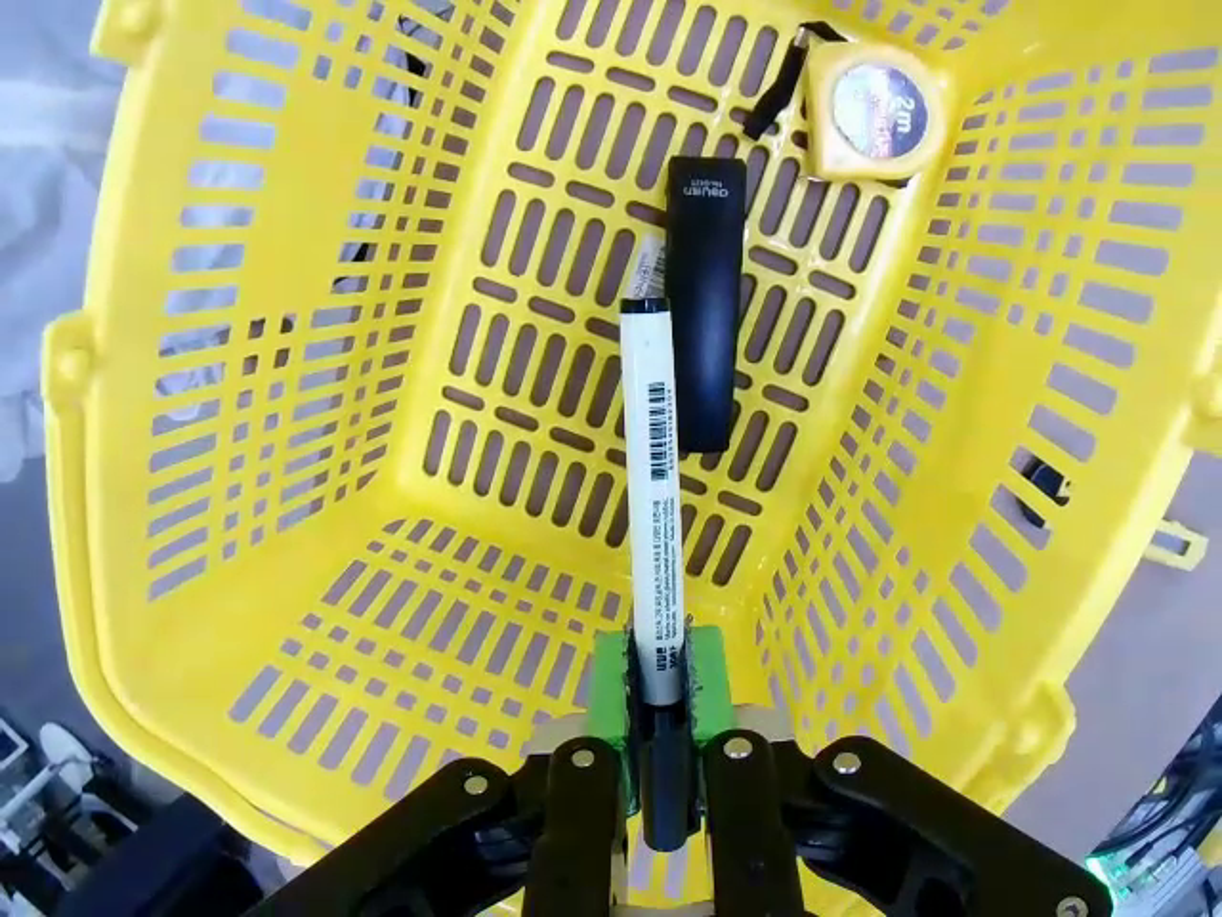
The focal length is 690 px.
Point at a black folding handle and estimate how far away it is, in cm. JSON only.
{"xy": [703, 306], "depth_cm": 24.3}
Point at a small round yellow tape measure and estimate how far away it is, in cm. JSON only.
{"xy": [879, 111], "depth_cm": 23.3}
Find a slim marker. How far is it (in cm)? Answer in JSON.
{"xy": [652, 497], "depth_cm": 13.0}
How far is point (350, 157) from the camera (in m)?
0.20
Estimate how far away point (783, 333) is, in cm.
28.9
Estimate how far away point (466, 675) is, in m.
0.25
